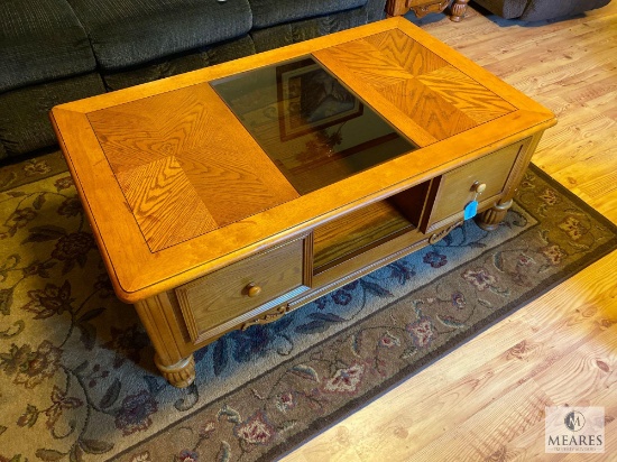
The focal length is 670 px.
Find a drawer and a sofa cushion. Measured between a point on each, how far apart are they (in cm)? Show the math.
Drawer: pixel (242, 289), depth ≈ 153.9 cm
Sofa cushion: pixel (180, 64), depth ≈ 234.1 cm
Offset in the image plane ≈ 77.2 cm
Depth offset = 234.1 − 153.9 = 80.2 cm
Total distance = √(offset in the image plane² + depth offset²) = √(77.2² + 80.2²) = 111.3 cm
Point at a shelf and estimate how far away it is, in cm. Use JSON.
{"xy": [368, 228], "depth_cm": 177.0}
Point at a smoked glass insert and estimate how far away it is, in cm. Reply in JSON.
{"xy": [311, 122], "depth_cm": 177.9}
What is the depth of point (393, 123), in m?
1.704
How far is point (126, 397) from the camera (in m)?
1.636
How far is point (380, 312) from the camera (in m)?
1.820
